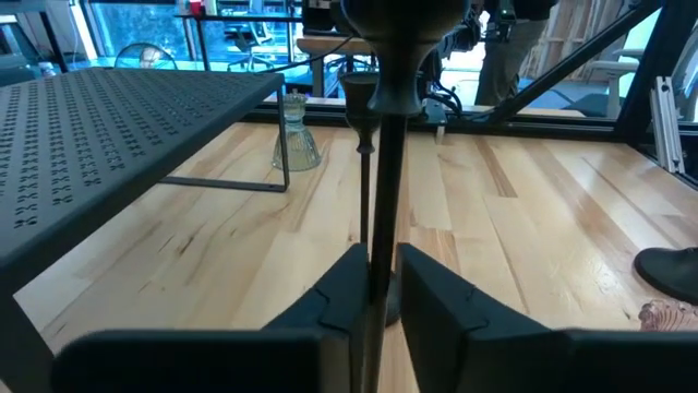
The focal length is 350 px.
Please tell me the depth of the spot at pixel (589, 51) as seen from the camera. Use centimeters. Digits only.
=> 53.4
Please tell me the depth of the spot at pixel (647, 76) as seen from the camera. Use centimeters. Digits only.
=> 54.2
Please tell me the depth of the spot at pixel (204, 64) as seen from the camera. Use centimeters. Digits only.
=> 441.0
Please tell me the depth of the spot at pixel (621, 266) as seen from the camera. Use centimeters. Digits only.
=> 32.6
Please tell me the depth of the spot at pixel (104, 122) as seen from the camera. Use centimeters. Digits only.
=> 23.4
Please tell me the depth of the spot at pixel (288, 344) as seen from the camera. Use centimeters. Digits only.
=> 3.5
